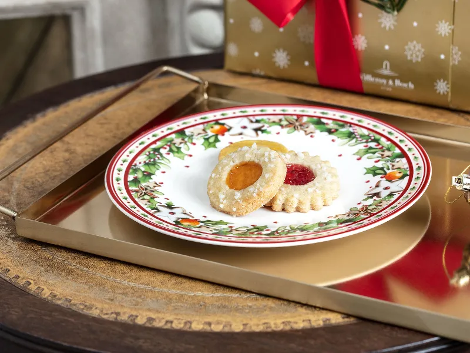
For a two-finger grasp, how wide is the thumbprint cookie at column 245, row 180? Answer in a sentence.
The span of the thumbprint cookie at column 245, row 180 from edge to edge is 0.055 m.
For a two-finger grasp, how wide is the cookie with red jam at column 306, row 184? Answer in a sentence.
The span of the cookie with red jam at column 306, row 184 from edge to edge is 0.048 m.
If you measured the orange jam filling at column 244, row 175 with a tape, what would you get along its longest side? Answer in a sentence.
In the real world, the longest dimension of the orange jam filling at column 244, row 175 is about 0.025 m.
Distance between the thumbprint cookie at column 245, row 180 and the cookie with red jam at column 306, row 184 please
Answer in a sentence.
The actual distance between the thumbprint cookie at column 245, row 180 and the cookie with red jam at column 306, row 184 is close to 0.040 m.
